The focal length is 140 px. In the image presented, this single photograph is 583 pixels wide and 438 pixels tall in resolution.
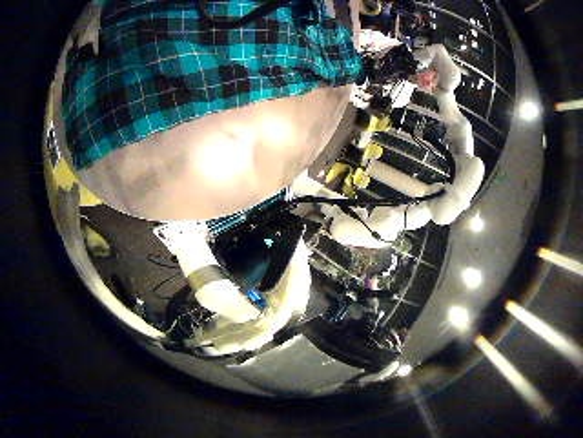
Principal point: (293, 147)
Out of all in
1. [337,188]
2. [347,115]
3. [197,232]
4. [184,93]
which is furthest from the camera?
[337,188]

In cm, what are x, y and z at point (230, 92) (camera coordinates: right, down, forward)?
(-8.8, -7.7, 17.3)

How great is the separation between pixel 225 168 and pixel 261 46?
23.1cm

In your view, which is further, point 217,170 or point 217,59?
point 217,170

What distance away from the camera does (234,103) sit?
192mm

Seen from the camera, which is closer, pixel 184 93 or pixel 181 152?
pixel 184 93

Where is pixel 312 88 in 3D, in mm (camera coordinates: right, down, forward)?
(46, -143, 317)

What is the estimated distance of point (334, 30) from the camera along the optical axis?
0.271 metres

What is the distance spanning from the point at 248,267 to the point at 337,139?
8.393 ft

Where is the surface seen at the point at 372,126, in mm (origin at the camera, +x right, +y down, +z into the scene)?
(1790, -474, 2848)

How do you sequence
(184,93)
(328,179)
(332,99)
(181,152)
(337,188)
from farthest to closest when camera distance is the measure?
1. (337,188)
2. (328,179)
3. (332,99)
4. (181,152)
5. (184,93)

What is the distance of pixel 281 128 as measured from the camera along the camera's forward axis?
0.328 meters

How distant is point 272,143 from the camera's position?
0.323m

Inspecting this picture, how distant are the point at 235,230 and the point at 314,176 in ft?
6.974

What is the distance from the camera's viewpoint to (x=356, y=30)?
415 mm

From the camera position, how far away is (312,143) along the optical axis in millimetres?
465

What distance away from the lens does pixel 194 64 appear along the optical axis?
116 mm

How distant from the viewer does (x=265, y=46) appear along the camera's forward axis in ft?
0.648

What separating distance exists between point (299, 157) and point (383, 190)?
475.1 cm

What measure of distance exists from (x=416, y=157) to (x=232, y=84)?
454.2 cm

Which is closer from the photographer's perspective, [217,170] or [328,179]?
[217,170]

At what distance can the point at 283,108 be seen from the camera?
0.305m

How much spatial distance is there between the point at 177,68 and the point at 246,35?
0.400 feet
